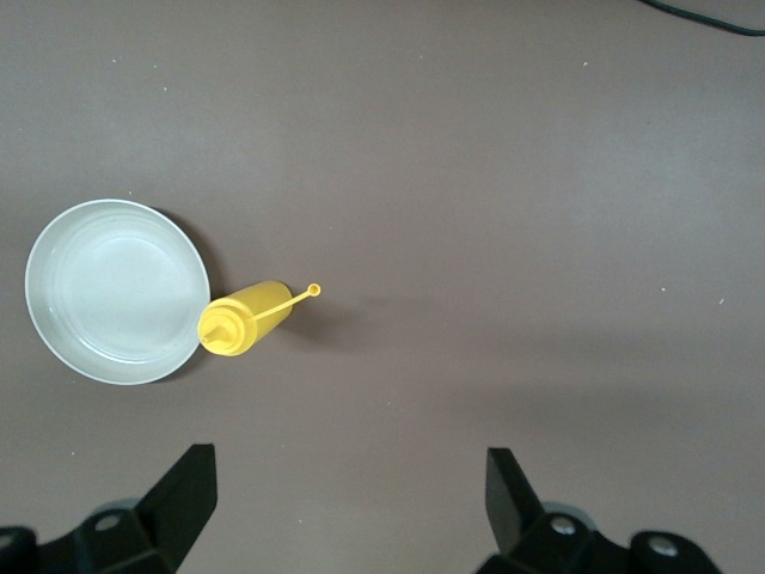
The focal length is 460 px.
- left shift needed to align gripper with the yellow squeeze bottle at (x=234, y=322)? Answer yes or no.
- Yes.
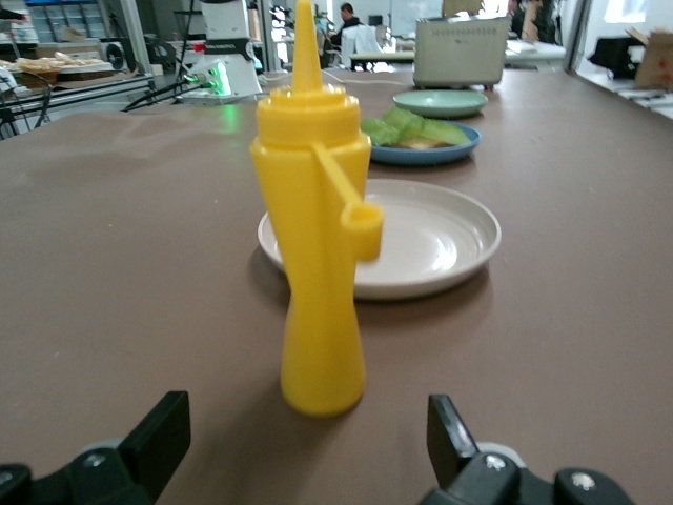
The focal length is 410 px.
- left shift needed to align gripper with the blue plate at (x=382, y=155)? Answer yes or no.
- No.
